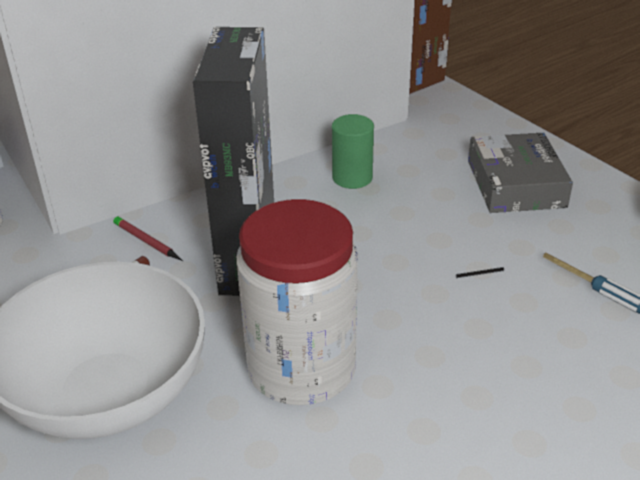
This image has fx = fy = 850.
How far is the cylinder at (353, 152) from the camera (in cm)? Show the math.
True span ~ 6.7 cm
Opposite edges: (353, 114), (353, 188)
Span in pixels = 188 - 114 = 74 px
Distance from the camera = focal length * true span / span in pixels = 850 * 6.7 / 74 = 77.0 cm
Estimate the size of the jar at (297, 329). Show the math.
True span ~ 13.7 cm
Opposite edges: (297, 199), (297, 404)
Span in pixels = 404 - 199 = 205 px
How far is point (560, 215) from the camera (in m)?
0.740
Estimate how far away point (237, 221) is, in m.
0.617
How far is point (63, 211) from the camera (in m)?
0.718
